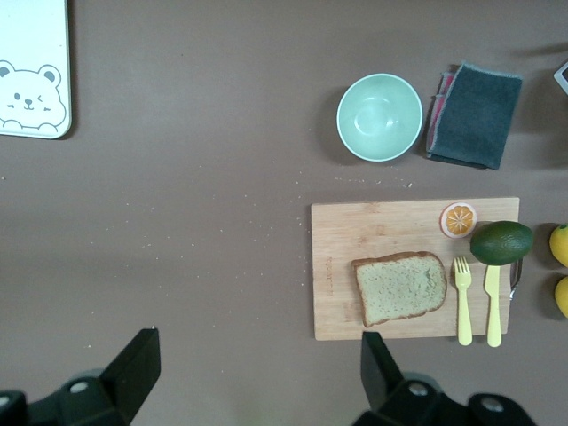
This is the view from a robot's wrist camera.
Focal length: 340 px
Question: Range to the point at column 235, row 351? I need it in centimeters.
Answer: ~61.3 centimetres

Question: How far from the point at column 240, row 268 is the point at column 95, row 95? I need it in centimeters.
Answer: ~35.8 centimetres

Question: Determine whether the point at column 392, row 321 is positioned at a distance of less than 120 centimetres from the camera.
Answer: yes

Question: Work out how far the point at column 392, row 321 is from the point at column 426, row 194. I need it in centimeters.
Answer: ~22.2 centimetres

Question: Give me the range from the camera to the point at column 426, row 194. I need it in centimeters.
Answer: ~55.0 centimetres

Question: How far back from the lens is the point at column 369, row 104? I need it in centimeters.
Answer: ~51.1 centimetres

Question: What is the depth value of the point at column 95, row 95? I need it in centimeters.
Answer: ~53.2 centimetres

